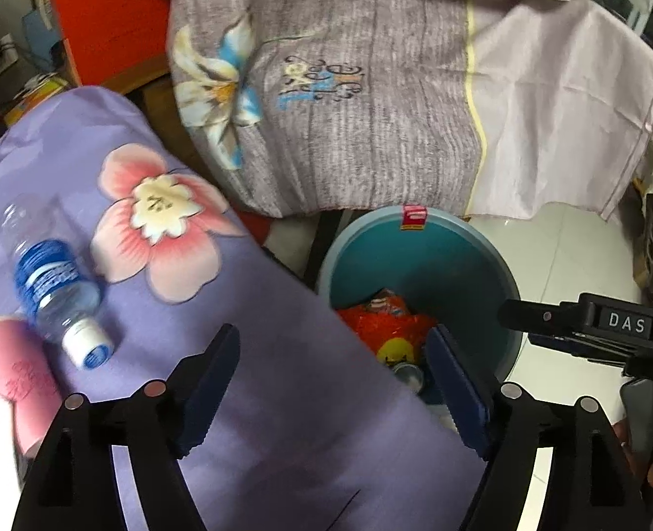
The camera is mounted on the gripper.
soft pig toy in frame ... Nope
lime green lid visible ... Nope
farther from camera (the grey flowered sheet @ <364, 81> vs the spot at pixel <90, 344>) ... grey flowered sheet @ <364, 81>
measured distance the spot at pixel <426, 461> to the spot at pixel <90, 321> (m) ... 0.23
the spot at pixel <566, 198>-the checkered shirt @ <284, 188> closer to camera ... Not in this picture
